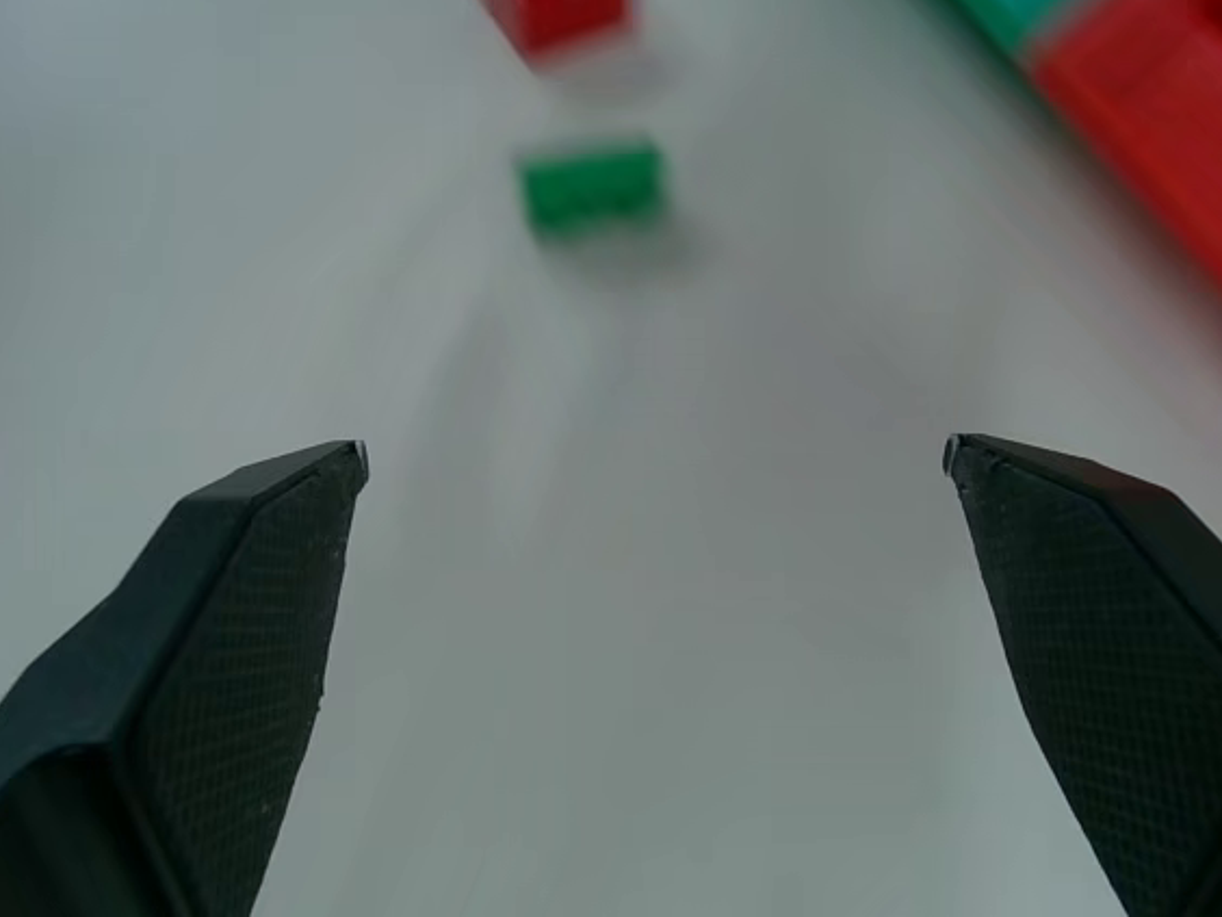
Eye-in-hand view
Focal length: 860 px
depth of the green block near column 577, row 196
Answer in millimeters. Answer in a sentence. The camera is 199 mm from the green block near column 577, row 196.
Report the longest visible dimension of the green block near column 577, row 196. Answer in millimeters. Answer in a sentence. I'd guess 32 mm.
